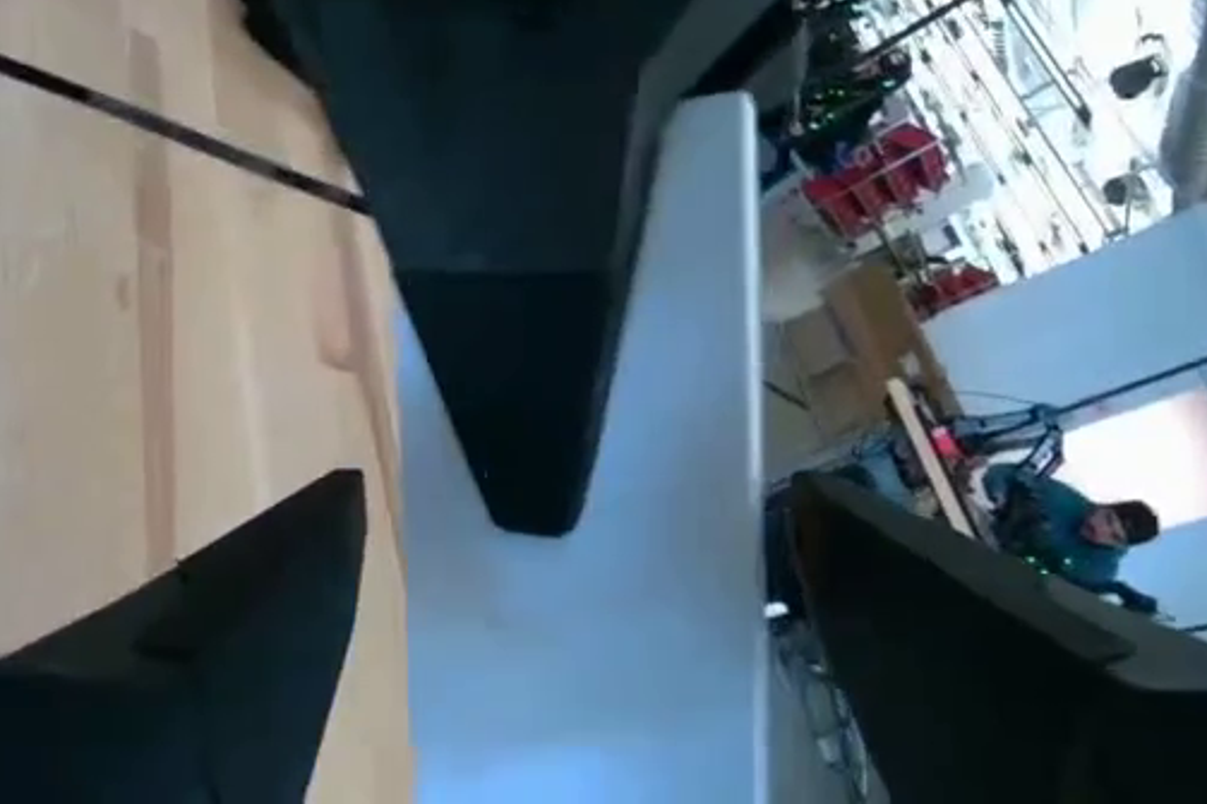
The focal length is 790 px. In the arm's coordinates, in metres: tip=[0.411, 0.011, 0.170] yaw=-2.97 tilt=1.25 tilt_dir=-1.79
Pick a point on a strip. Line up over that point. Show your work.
Strip: at (704, 301)
Spot straight below the gripper: (595, 505)
Offset right in the image ≈ -0.013 m (measured parallel to the ground, though from here the point appears right of the landing spot)
Offset up in the image ≈ 0.012 m
Image right, in the arm's axes = (cos(yaw), sin(yaw)) = (cos(-2.97), sin(-2.97)) = (-0.985, -0.171)
Image up, in the arm's axes = (-sin(yaw), cos(yaw)) = (0.171, -0.985)
Move = offset right × image right + offset up × image up = -0.013 × (-0.985, -0.171) + 0.012 × (0.171, -0.985) = (0.015, -0.010) m
Goal = tip + move = (0.411, 0.011) + (0.015, -0.010) = (0.426, 0.001) m
Length of the move = √(0.015² + (-0.010)²) = 0.018 m
Lined up before moving (within 0.02 m)? 0.018 < 0.02, so yes
